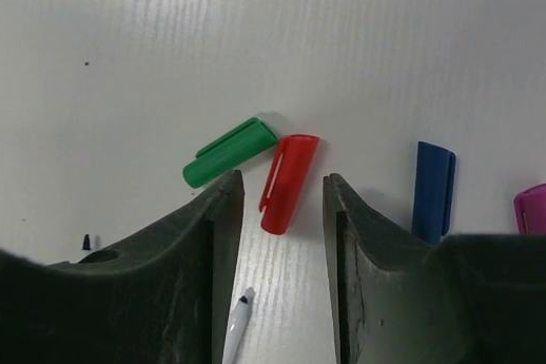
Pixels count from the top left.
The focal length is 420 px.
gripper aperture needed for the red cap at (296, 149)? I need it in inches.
Probably around 0.5 inches.
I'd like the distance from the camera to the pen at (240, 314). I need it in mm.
Approximately 174 millimeters.
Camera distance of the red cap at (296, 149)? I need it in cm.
Approximately 16.0 centimeters.
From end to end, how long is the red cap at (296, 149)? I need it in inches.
1.6 inches.
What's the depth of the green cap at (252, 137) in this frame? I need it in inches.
6.5 inches or so.
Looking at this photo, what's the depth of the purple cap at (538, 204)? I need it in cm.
I'd estimate 14.4 centimeters.
